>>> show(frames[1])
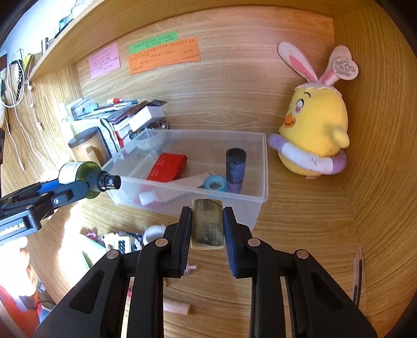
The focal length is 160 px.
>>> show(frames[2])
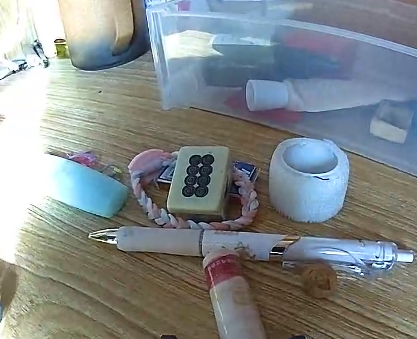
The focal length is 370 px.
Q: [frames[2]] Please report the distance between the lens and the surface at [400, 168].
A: around 19.8 centimeters
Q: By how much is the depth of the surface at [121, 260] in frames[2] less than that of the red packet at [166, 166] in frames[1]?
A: 14.7 centimeters
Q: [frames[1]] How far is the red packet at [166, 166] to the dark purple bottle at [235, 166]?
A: around 15.9 centimeters
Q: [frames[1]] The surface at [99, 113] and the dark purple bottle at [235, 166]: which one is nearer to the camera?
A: the dark purple bottle at [235, 166]
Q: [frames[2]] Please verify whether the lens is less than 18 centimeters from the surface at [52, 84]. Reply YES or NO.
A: NO
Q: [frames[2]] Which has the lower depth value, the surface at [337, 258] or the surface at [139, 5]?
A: the surface at [337, 258]
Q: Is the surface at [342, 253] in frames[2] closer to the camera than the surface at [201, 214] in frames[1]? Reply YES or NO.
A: NO
